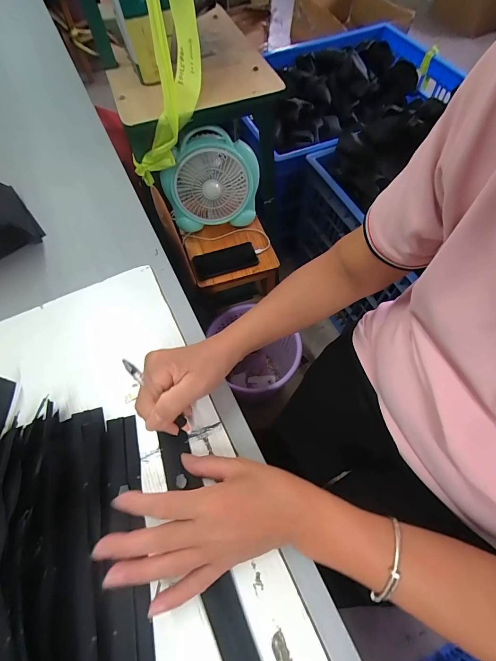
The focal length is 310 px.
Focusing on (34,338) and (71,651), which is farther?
(34,338)

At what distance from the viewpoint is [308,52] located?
117.7cm

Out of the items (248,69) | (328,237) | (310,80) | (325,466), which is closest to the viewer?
(325,466)

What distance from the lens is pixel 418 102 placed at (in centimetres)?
121.4

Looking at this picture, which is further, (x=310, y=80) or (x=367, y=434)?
(x=310, y=80)

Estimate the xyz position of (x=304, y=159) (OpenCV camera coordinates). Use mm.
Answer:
(168, -510, 940)

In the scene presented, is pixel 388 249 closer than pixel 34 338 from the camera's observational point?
Yes

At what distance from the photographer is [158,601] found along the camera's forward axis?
25.3cm

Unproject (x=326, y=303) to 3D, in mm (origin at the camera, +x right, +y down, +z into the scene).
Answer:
(99, -34, 397)

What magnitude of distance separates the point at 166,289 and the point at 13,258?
0.803 feet

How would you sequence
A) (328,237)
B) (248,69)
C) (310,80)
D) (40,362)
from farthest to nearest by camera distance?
1. (310,80)
2. (328,237)
3. (248,69)
4. (40,362)

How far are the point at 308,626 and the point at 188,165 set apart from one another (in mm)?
813

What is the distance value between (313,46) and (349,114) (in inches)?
11.56

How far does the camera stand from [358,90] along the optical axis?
3.884 ft

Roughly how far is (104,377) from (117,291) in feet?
0.394

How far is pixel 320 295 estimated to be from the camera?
1.288ft

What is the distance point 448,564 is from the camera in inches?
9.58

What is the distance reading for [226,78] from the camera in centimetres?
66.4

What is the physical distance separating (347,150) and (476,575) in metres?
0.970

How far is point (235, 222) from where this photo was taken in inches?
34.13

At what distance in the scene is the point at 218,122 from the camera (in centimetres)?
68.1

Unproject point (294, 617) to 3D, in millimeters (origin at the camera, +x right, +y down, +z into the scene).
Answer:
(39, 246, 269)

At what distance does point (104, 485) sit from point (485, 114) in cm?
42.3
